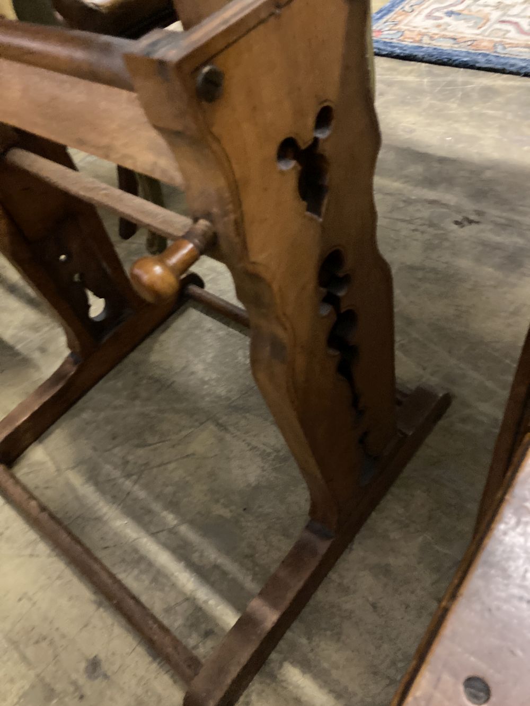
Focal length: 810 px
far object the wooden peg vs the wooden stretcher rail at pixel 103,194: The wooden stretcher rail.
